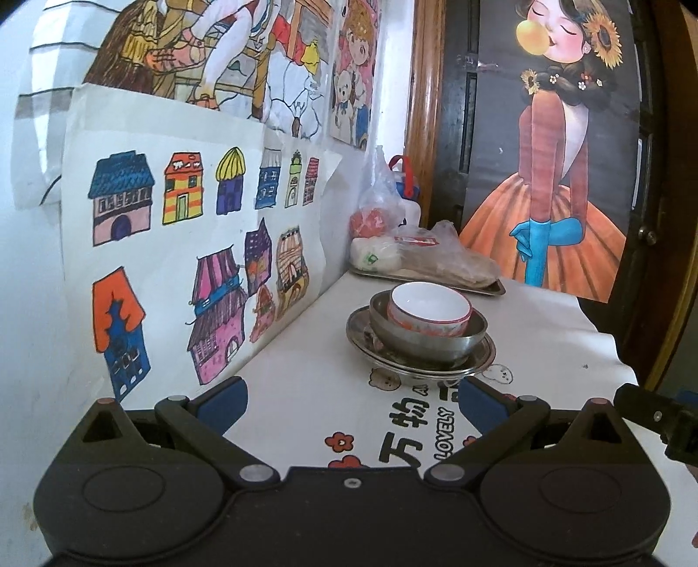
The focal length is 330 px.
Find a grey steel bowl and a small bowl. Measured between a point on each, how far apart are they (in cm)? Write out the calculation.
Grey steel bowl: at (410, 343), depth ≈ 29.8 cm
Small bowl: at (432, 309), depth ≈ 31.9 cm
Difference in the image plane ≈ 4.0 cm
Depth difference = 31.9 - 29.8 = 2.1 cm
Straight-line distance = sqrt(difference in the image plane^2 + depth difference^2) = sqrt(4.0^2 + 2.1^2) = 4.5 cm
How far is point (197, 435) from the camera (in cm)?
7.1
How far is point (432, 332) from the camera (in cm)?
30.3
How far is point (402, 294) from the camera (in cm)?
34.4
